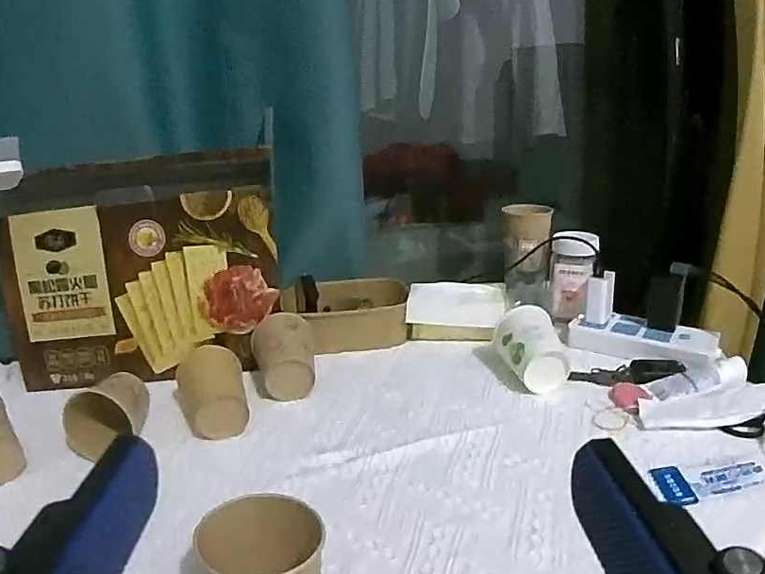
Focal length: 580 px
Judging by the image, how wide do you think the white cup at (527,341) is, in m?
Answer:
0.066 metres.
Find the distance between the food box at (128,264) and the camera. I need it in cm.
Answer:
62.2 centimetres.
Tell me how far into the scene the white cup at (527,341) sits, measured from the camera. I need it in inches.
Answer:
23.7 inches.
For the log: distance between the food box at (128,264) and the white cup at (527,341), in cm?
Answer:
45.2 centimetres.
